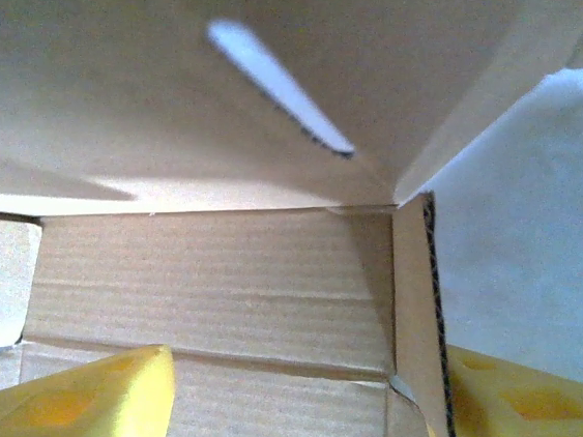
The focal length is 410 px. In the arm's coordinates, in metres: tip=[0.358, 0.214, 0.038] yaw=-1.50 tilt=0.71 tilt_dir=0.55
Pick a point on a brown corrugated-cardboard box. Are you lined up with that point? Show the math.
Brown corrugated-cardboard box: pixel (289, 310)
Spot straight below the gripper: (333, 345)
Offset right in the picture ≈ -0.014 m
Offset up in the picture ≈ 0.010 m
Picture right, in the arm's axes = (cos(yaw), sin(yaw)) = (cos(-1.50), sin(-1.50)) = (0.071, -0.997)
Picture up, in the arm's axes = (-sin(yaw), cos(yaw)) = (0.997, 0.071)
Move = offset right × picture right + offset up × picture up = -0.014 × (0.071, -0.997) + 0.010 × (0.997, 0.071) = (0.009, 0.015) m
Target = tip + move = (0.358, 0.214) + (0.009, 0.015) = (0.367, 0.229) m
Distance to move = √(0.009² + 0.015²) = 0.017 m
Lined up (within 0.02 m)? 0.017 < 0.02, so yes
